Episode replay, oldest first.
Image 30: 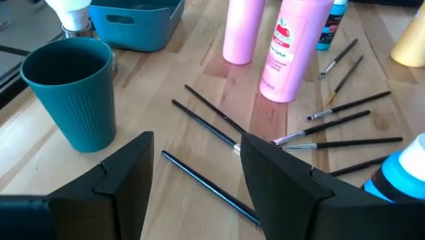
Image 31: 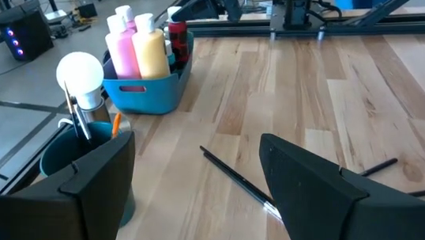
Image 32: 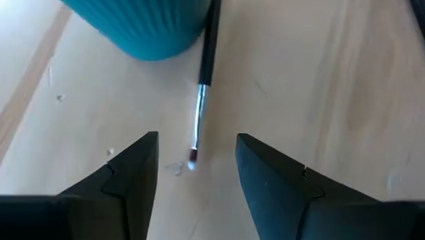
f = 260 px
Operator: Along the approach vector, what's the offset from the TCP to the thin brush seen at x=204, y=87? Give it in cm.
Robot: 2.5
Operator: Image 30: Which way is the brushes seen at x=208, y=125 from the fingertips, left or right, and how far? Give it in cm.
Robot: right 2.8
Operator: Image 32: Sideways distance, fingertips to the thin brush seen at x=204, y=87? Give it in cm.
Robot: right 0.4
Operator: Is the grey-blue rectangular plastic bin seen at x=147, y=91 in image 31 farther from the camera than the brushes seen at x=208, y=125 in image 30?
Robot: yes
